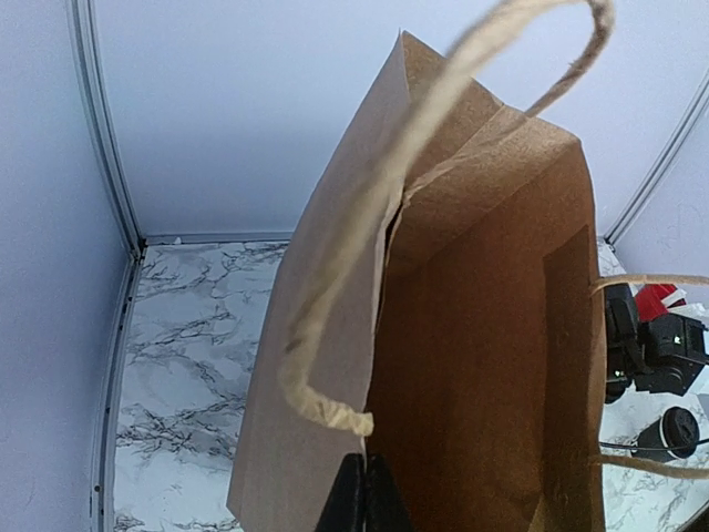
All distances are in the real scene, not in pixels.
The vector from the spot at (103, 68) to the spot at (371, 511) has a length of 0.613 m.
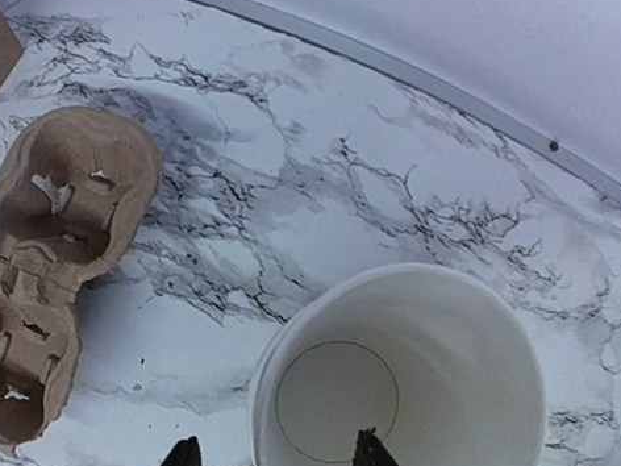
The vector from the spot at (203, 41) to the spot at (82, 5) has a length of 0.125 m.
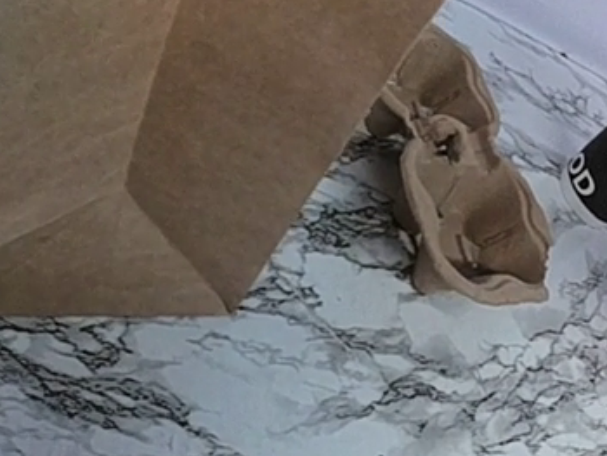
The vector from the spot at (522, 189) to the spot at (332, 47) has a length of 0.241 m.
